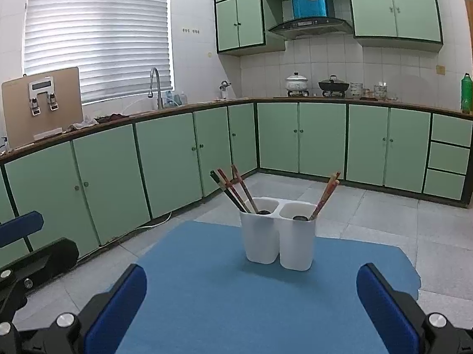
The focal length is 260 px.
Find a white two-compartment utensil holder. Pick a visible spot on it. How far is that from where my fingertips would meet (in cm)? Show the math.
Where the fingertips would meet: pixel (253, 266), depth: about 12.9 cm
White two-compartment utensil holder: pixel (273, 234), depth: about 49.8 cm
Forward = object depth - fingertip depth = 49.8 - 12.9 = 36.9 cm
Right of the fingertips: about 4.1 cm
Down from the fingertips: about 4.1 cm
Distance = sqrt(forward^2 + right^2 + down^2) = sqrt(36.9^2 + 4.1^2 + 4.1^2) = 37.4 cm
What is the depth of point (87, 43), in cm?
144.8
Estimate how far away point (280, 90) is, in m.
2.838
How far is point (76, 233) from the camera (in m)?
1.253
